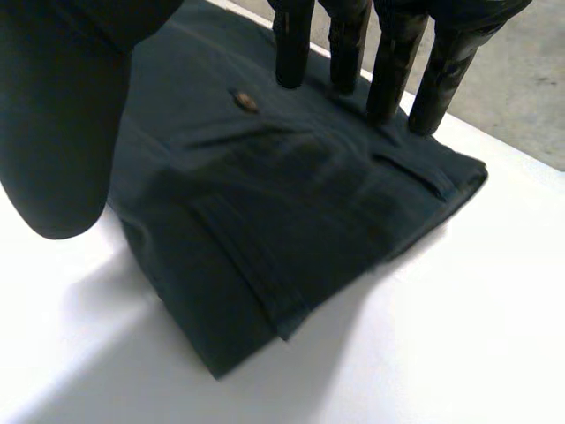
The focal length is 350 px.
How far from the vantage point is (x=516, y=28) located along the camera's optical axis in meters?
0.544

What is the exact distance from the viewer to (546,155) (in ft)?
1.946

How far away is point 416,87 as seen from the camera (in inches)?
25.26

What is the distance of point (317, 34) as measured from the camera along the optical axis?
0.683 m

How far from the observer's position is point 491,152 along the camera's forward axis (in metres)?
0.573

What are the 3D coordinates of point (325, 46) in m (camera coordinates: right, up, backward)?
(0.091, 0.323, -0.687)

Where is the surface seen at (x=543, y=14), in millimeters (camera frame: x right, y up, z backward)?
(400, 295, -523)

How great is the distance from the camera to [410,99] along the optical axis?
0.633m

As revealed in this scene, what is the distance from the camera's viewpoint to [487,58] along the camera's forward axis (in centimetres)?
57.6

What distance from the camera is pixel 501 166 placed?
55.1 centimetres

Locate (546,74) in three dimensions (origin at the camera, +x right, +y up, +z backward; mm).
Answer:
(427, 215, -550)

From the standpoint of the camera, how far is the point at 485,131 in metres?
0.619
